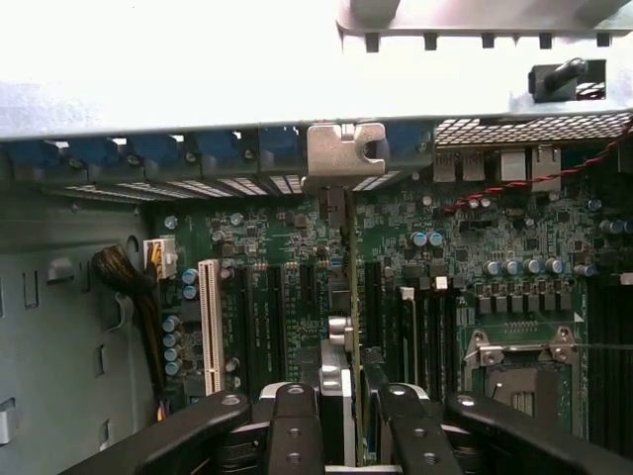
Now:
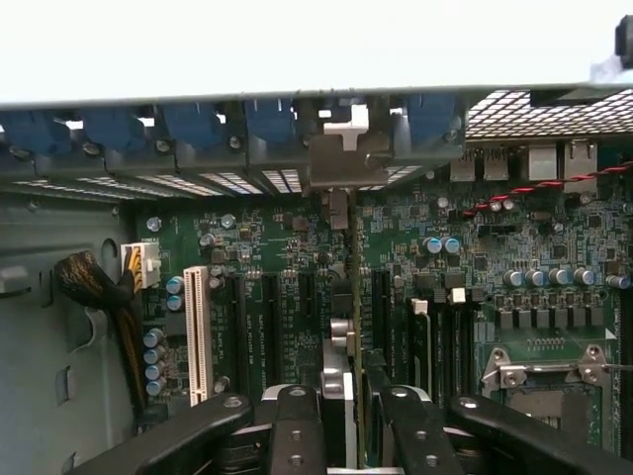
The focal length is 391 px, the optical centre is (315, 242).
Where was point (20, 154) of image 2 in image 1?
[76, 165]
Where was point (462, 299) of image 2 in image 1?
[444, 286]
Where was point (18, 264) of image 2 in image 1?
[64, 256]
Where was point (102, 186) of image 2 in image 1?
[134, 190]
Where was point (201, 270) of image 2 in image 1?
[213, 263]
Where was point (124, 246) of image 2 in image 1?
[146, 242]
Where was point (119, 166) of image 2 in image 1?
[155, 174]
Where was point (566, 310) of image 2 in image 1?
[538, 296]
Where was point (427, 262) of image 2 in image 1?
[414, 254]
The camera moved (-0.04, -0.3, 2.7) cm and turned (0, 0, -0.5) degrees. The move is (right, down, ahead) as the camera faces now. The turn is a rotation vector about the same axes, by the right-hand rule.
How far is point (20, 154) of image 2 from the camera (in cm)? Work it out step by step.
In image 1: (76, 165)
Lens distortion: small
With the camera's turn undone = (76, 165) rotated by (0, 0, 0.5) degrees = (77, 163)
Parallax in x = 77 - 20 = 57 px
Pixels from centre = 77 - 315 = -238 px
Depth = (focal length * move right - pixels from centre * move ahead) / parallax = (391 * (-0.04) - (-238) * 2.7) / 57 = (-15.64 - (-642.6)) / 57 = 626.96 / 57 = 11.0 cm
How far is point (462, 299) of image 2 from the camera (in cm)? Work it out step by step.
In image 1: (444, 286)
Lens distortion: small
With the camera's turn undone = (444, 286) rotated by (0, 0, 0.5) degrees = (444, 287)
Parallax in x = 444 - 462 = -18 px
Pixels from centre = 444 - 315 = 129 px
Depth = (focal length * move right - pixels from centre * move ahead) / parallax = (391 * (-0.04) - 129 * 2.7) / (-18) = (-15.64 - 348.3) / (-18) = -363.94 / (-18) = 20.2 cm
